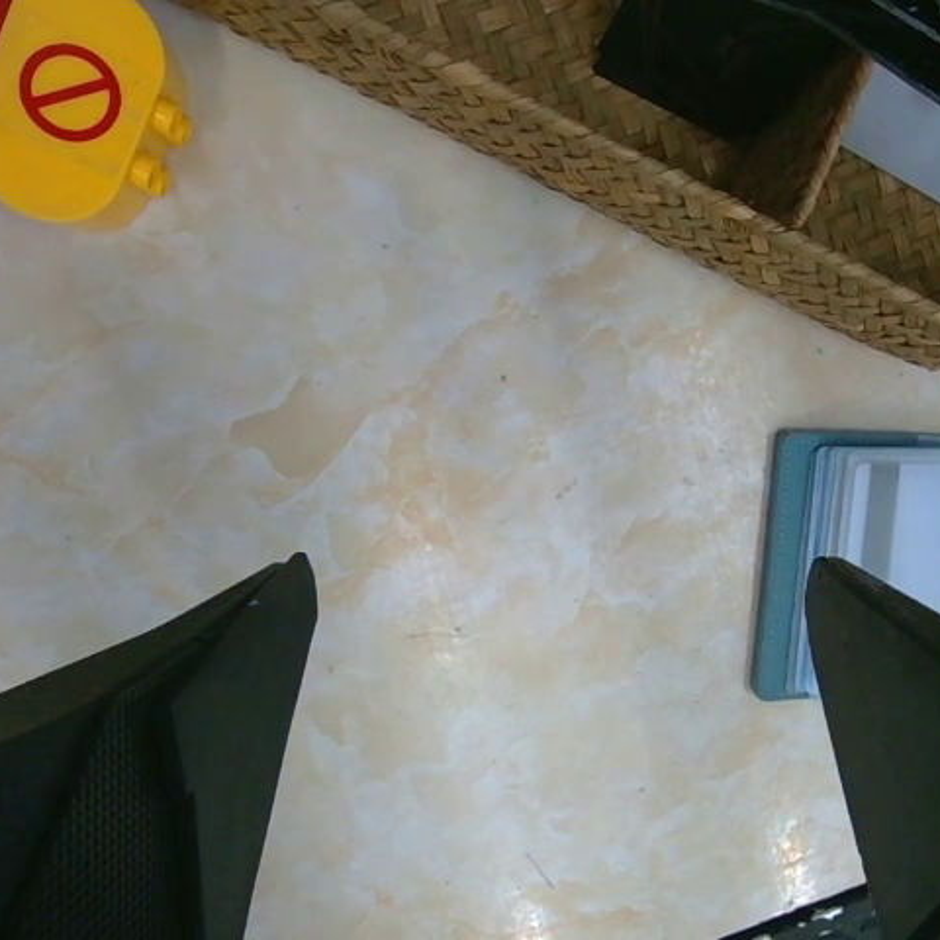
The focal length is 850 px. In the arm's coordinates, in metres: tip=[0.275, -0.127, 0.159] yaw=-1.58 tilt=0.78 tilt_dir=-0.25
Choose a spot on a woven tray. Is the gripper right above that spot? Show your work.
Woven tray: at (557, 128)
Going straight down, the gripper lands at: (462, 478)
Error right in the picture ≈ 0.018 m
Error up in the picture ≈ 0.099 m
Picture right, in the arm's axes = (cos(yaw), sin(yaw)) = (cos(-1.58), sin(-1.58)) = (-0.009, -1.000)
Picture up, in the arm's axes = (-sin(yaw), cos(yaw)) = (1.000, -0.009)
Move = error right × picture right + error up × picture up = 0.018 × (-0.009, -1.000) + 0.099 × (1.000, -0.009) = (0.099, -0.019) m
New position = tip + move = (0.275, -0.127) + (0.099, -0.019) = (0.374, -0.146) m
Length of the move = √(0.099² + (-0.019)²) = 0.101 m
Lined up (within 0.02 m)? 0.101 ≥ 0.02, so no
